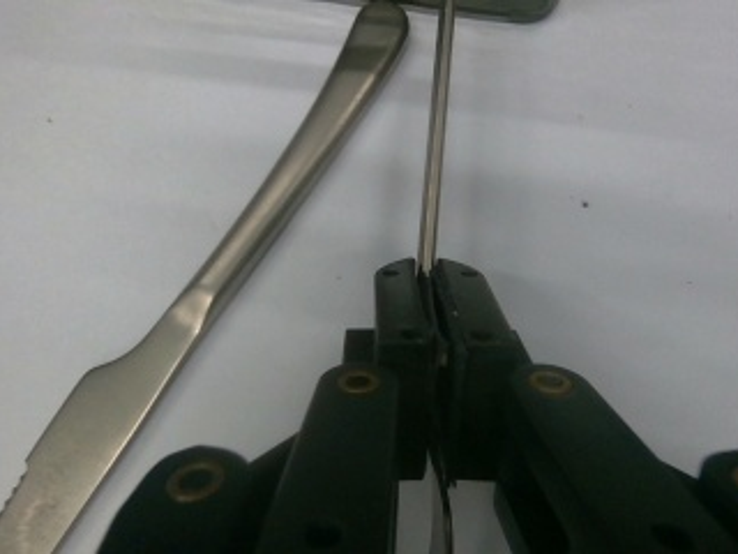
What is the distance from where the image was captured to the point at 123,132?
155 millimetres

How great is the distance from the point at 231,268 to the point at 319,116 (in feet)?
0.176

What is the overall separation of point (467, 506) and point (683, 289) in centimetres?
8.2

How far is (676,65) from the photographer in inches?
5.91

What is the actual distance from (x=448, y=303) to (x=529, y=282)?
0.169ft

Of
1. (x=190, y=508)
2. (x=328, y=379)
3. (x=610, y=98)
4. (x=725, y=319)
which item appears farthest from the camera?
(x=610, y=98)

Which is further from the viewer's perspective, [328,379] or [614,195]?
[614,195]

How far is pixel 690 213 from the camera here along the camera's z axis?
0.136 m

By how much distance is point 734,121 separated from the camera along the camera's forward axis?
143 mm

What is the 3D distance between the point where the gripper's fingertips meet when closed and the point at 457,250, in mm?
31

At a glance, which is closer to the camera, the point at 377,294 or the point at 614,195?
the point at 377,294

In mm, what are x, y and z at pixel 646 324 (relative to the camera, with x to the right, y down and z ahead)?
(71, 12, 127)

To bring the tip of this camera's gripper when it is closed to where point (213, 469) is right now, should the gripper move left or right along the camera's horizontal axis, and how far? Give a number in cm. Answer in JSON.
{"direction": "left", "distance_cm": 2.8}

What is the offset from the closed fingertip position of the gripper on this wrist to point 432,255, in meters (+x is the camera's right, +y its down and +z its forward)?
(0.007, -0.012, 0.022)

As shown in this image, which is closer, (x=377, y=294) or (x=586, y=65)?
(x=377, y=294)

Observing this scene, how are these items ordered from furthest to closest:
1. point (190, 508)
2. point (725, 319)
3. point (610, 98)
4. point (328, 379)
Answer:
point (610, 98) → point (725, 319) → point (328, 379) → point (190, 508)

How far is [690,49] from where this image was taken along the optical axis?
152 millimetres

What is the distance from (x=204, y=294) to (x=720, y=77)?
0.164 meters

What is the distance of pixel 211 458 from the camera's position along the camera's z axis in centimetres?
6.0

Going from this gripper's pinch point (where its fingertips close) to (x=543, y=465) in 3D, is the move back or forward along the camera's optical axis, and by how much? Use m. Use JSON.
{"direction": "back", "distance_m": 0.053}

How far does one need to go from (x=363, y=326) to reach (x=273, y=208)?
4.3 cm

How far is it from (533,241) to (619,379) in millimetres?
41

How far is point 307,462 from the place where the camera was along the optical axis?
0.187ft

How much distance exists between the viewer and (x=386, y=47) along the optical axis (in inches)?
6.10

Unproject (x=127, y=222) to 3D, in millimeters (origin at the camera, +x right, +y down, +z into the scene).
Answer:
(-70, -16, 146)

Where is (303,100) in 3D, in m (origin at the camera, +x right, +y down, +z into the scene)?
(-0.020, -0.054, 0.155)

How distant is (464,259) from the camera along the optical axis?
136 mm
